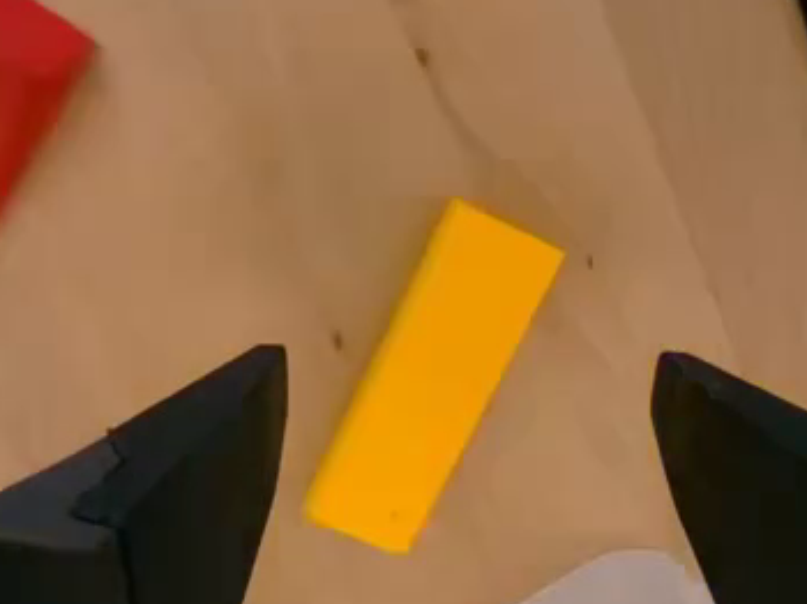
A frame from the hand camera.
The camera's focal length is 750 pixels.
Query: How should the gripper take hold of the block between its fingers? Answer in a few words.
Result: Gently, across its long sides
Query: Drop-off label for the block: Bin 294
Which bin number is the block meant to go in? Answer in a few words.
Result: Bin 294
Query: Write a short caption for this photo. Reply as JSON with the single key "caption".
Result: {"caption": "A yellow block on a wooden surface between two dark gripper fingers"}
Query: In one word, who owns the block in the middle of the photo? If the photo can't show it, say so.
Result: Unknown
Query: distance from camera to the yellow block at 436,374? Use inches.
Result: 7.7 inches.
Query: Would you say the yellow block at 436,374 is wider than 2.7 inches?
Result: No.
